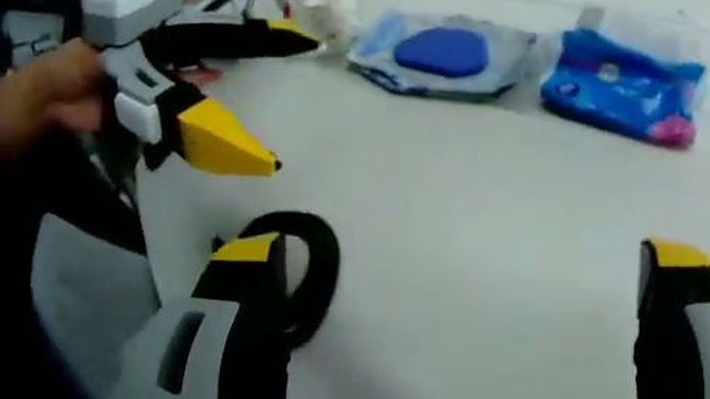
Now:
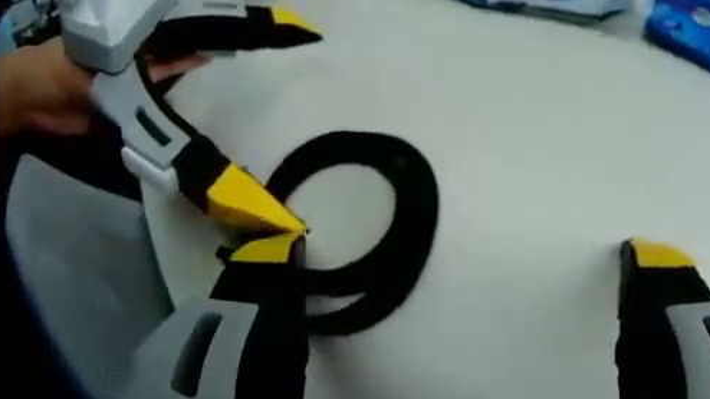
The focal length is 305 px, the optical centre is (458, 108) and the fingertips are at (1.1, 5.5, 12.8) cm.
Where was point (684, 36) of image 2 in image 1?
[582, 100]
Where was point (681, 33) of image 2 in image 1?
[579, 98]
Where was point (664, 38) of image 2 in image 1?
[560, 106]
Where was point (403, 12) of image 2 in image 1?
[335, 103]
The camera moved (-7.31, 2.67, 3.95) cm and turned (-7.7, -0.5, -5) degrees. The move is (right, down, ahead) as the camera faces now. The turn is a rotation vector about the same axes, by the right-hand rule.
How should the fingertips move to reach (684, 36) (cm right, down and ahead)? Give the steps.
In image 1: (582, 100)
Lens distortion: too large to triangulate
Depth ≈ 18.0 cm
Right of the camera ≈ 17.2 cm
Down from the camera ≈ -5.5 cm
From the fingertips = (right, down, depth) − fingertips = (17.2, -5.5, 18.0) − (1.1, 5.5, 12.8) = (16.1, -11.0, 5.2) cm
Between the fingers? no
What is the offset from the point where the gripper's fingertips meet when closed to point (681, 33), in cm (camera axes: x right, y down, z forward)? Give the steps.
In image 1: (579, 98)
Lens distortion: too large to triangulate
Depth ≈ 18.2 cm
Right of the camera ≈ 17.1 cm
Down from the camera ≈ -5.7 cm
From the fingertips = (right, down, depth) − fingertips = (17.1, -5.7, 18.2) − (1.1, 5.5, 12.8) = (16.0, -11.2, 5.4) cm
Between the fingers? no
